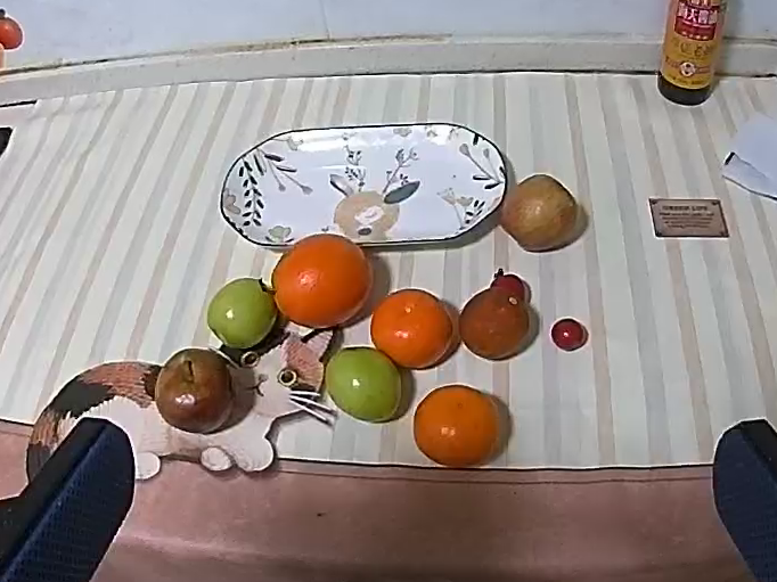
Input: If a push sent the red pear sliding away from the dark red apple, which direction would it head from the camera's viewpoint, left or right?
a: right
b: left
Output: a
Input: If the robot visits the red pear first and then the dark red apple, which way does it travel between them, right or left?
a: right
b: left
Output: b
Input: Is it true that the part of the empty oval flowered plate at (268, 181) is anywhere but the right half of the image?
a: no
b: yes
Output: b
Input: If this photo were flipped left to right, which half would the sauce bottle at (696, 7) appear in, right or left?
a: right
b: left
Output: b
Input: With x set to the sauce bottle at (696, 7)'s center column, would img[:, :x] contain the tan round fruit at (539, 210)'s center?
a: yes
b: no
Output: a
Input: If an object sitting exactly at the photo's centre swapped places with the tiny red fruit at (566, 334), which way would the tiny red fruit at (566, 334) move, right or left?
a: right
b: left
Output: b
